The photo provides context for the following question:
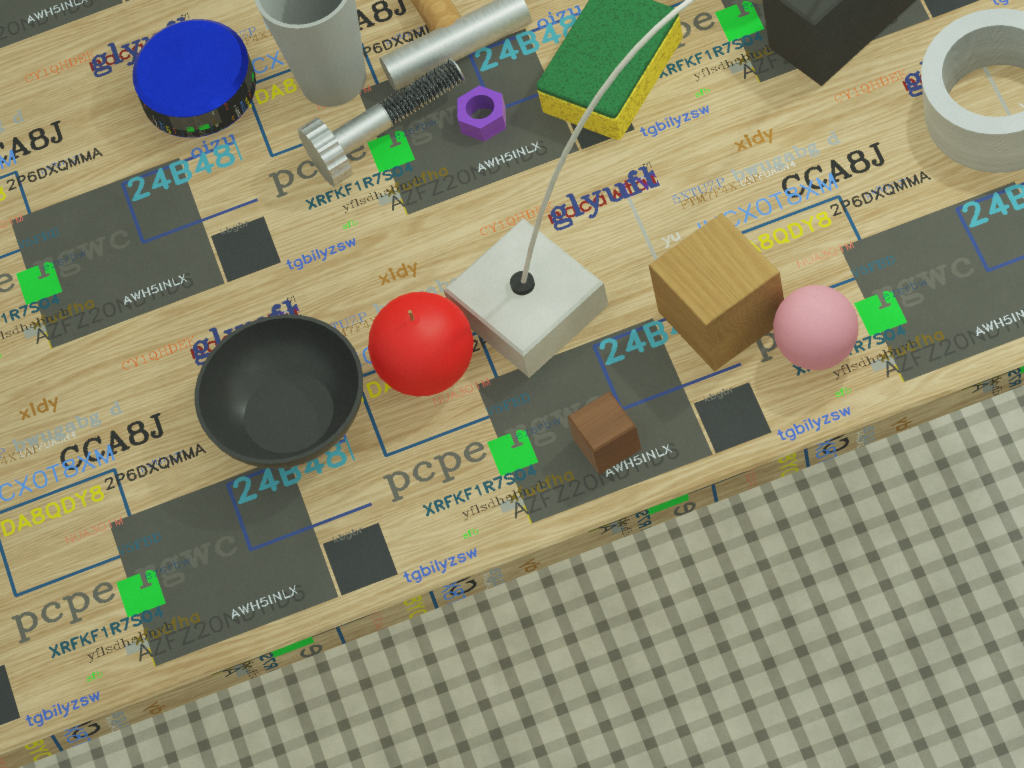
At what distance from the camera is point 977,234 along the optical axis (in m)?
2.394

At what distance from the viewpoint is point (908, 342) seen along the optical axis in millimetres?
2361

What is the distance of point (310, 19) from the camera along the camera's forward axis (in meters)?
2.514

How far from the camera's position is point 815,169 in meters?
2.440

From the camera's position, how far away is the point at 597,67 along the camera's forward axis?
2467mm

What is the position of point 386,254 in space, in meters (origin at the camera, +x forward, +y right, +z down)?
(2.456, -0.088, -0.090)

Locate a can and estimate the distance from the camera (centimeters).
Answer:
(194, 78), 251.3 centimeters

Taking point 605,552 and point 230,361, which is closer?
point 230,361

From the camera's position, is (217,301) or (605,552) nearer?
(217,301)

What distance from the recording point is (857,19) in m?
2.448

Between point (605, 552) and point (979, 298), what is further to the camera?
point (605, 552)

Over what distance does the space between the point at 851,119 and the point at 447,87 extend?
0.286 meters

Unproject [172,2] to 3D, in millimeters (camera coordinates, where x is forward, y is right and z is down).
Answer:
(2594, -250, -281)

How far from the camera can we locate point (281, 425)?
7.858 ft

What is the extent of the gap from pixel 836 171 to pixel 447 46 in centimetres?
29.5

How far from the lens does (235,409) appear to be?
2.402m

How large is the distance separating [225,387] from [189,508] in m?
0.088

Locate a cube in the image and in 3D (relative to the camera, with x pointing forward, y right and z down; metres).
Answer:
(604, 432), at (2.322, 0.061, 0.032)

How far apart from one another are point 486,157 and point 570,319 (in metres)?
0.167
